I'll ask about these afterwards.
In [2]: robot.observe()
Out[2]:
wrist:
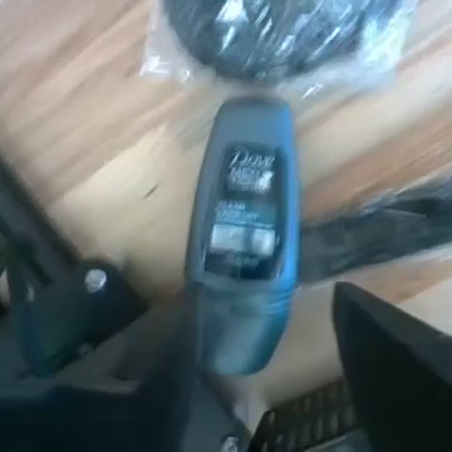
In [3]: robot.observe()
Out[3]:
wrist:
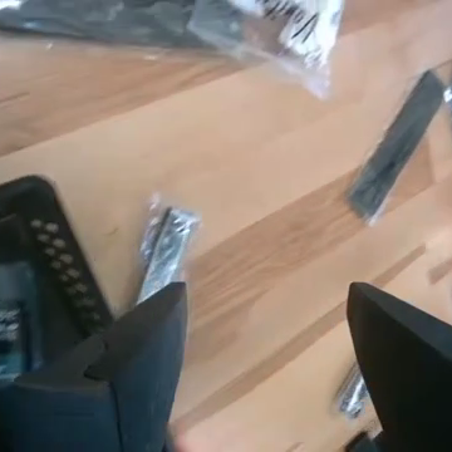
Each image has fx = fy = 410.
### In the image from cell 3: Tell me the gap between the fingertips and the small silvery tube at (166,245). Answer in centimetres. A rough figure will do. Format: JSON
{"estimate_cm": 12}

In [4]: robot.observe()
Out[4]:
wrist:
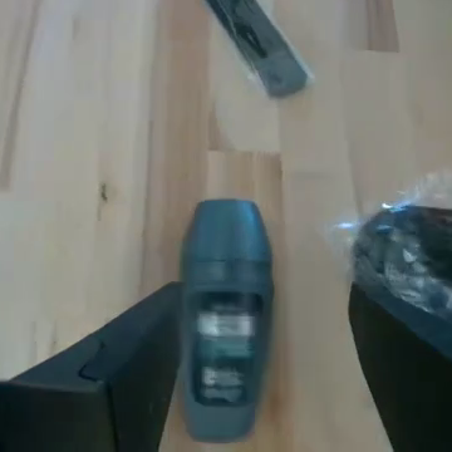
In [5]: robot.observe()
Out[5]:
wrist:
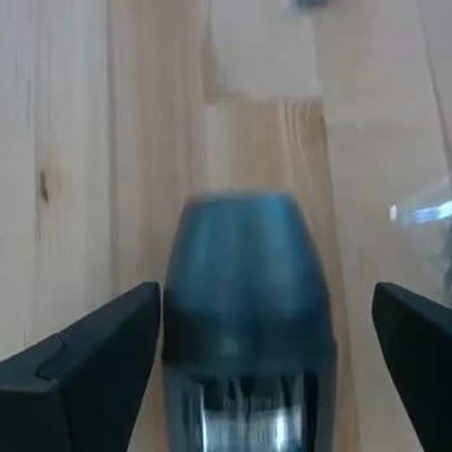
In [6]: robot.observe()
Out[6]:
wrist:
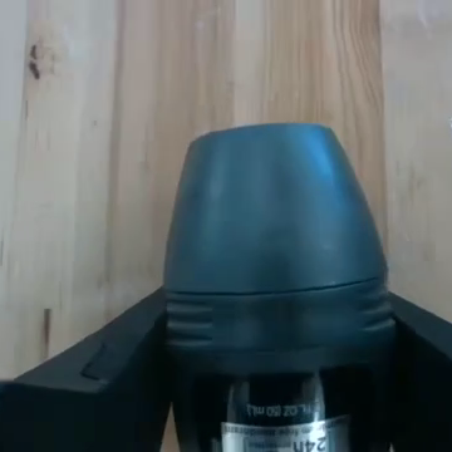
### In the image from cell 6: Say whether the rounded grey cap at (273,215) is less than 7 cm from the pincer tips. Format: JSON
{"estimate": true}

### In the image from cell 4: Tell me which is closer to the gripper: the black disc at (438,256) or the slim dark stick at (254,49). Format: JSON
{"estimate": "black disc"}

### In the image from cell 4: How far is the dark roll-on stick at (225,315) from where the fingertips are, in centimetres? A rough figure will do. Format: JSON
{"estimate_cm": 7}

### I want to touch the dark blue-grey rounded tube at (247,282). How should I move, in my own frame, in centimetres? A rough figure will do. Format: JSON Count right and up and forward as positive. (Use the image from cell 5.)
{"right_cm": -1, "up_cm": 1, "forward_cm": -1}

